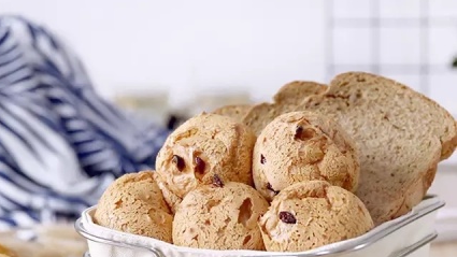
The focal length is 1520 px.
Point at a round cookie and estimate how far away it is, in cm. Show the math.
Location: (313, 217)
Edges: (259, 225), (366, 209)
Apparent size = √((366 - 259)² + (225 - 209)²) = 108 px
True size ≈ 7.0 cm
Depth = focal length × true size / apparent size = 1520 × 7.0 / 108 = 98.5 cm
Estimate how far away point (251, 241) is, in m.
1.011
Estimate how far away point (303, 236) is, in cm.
98.3
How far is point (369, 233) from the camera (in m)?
0.998
